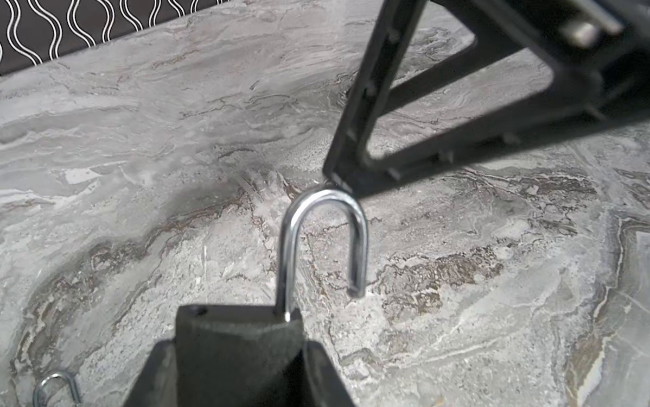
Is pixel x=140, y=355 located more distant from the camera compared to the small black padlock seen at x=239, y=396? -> yes
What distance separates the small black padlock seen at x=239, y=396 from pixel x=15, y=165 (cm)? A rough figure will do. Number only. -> 38
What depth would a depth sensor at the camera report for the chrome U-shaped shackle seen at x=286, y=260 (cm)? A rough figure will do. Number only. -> 10
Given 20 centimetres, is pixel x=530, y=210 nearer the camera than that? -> no
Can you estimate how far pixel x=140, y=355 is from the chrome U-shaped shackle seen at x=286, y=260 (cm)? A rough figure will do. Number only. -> 21
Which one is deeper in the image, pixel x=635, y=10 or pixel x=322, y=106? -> pixel x=322, y=106
